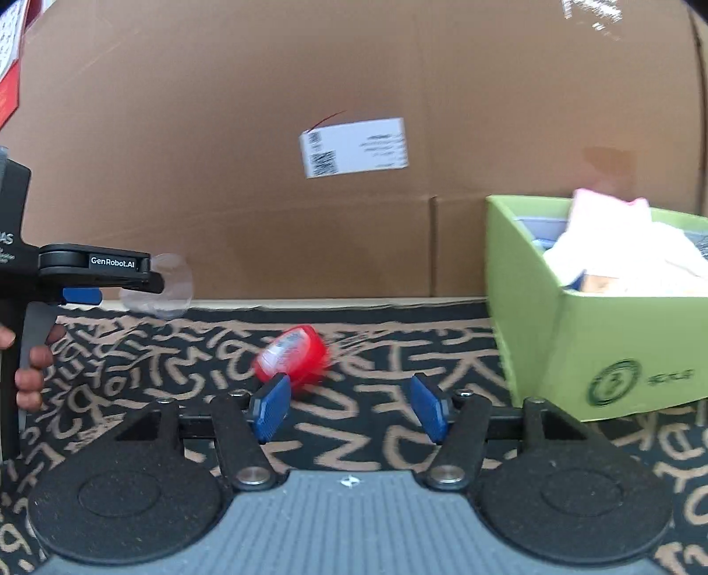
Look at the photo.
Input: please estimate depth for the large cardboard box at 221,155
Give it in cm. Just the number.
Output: 27.9
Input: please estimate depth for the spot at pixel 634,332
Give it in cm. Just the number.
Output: 12.3
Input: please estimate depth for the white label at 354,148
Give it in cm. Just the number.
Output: 27.1
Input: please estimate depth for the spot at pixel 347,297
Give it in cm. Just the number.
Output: 34.4
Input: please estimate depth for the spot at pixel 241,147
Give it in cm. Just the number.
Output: 27.5
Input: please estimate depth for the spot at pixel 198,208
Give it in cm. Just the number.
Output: 30.9
